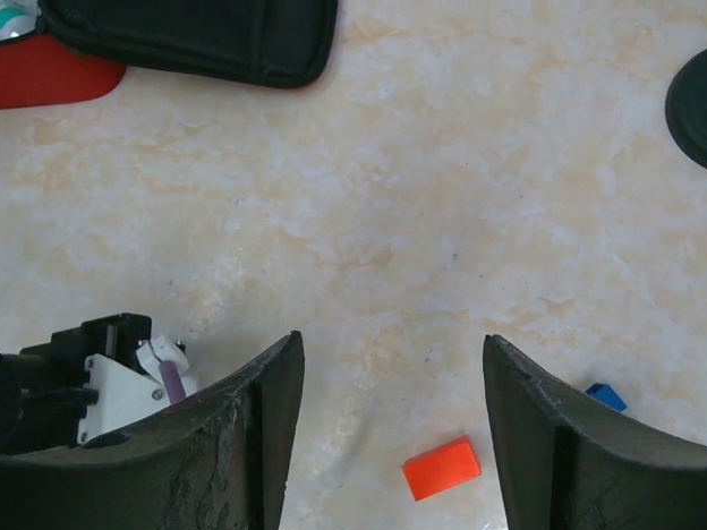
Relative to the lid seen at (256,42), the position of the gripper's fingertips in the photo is lower.
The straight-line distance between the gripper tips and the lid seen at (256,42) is 358 millimetres.
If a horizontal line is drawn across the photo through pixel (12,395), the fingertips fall above it.
